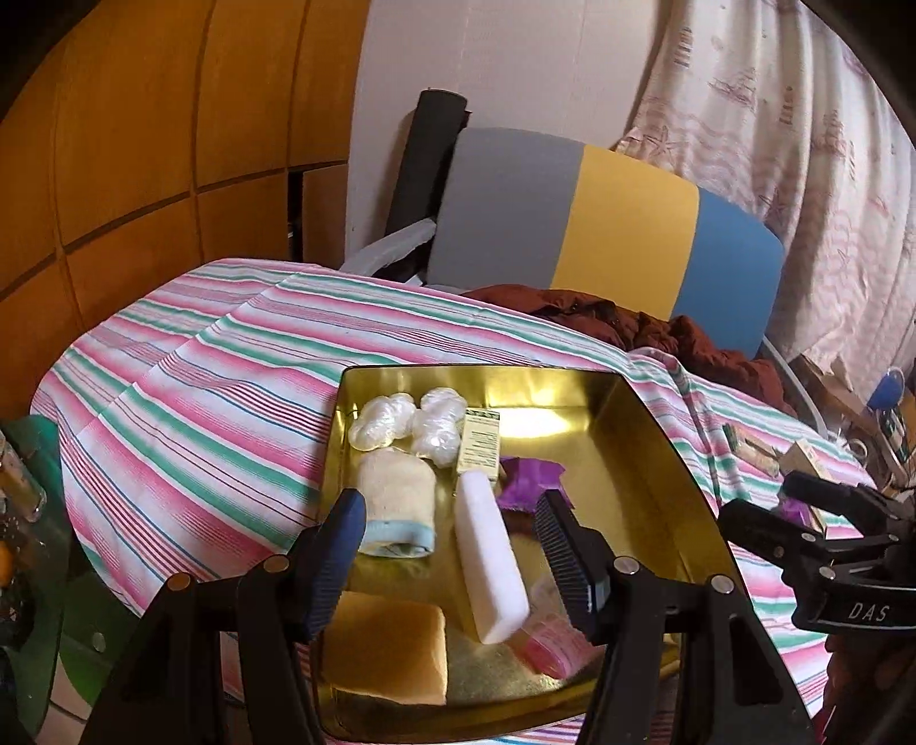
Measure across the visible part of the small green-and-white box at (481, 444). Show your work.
Physical size ≈ 3.1 cm
Endpoints: (460, 442), (500, 447)
Size in pixels = sqrt((500 - 460)^2 + (447 - 442)^2) = 40 px
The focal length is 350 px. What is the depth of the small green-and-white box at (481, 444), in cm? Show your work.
Distance = focal length * physical size / size in pixels = 350 * 3.1 / 40 = 27.1 cm
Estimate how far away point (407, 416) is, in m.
0.28
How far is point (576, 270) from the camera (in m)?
0.92
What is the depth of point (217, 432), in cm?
28.0
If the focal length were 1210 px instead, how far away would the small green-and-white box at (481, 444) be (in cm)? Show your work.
Distance = focal length * physical size / size in pixels = 1210 * 3.1 / 40 = 93.8 cm
